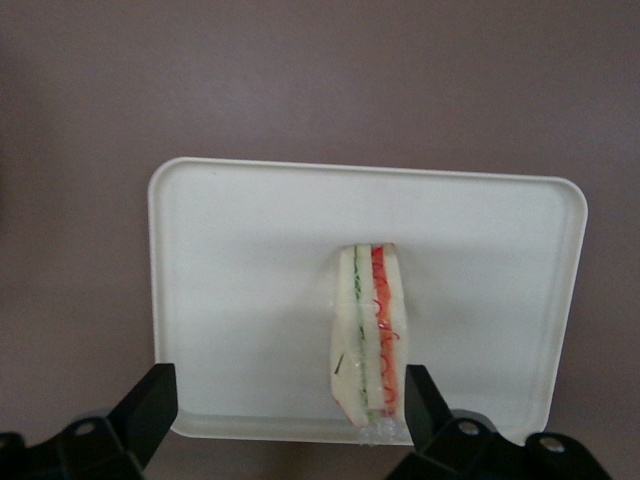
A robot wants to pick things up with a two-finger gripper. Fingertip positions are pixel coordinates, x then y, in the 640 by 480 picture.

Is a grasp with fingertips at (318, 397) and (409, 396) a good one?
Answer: Yes

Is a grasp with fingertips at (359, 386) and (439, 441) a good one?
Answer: No

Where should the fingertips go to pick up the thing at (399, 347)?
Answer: [[311, 368], [422, 372]]

